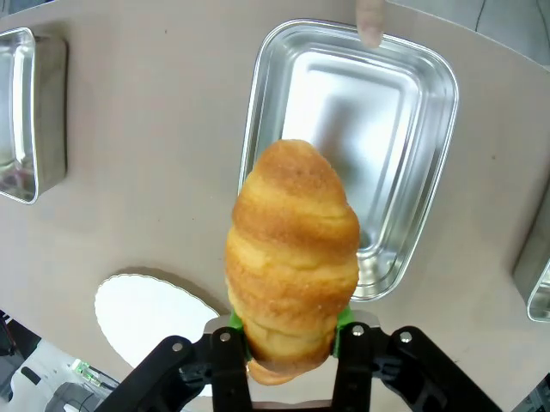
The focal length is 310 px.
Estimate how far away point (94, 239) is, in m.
0.328
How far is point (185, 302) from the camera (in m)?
0.320
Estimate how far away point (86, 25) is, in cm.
22.6
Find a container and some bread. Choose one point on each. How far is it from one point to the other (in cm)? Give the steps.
Container: pixel (382, 129), depth: about 22.4 cm
Bread: pixel (291, 249), depth: about 9.6 cm
Offset across the image: about 10.9 cm
Depth offset = 22.4 - 9.6 = 12.8 cm
Straight-line distance = sqrt(offset across the image^2 + depth offset^2) = sqrt(10.9^2 + 12.8^2) = 16.8 cm
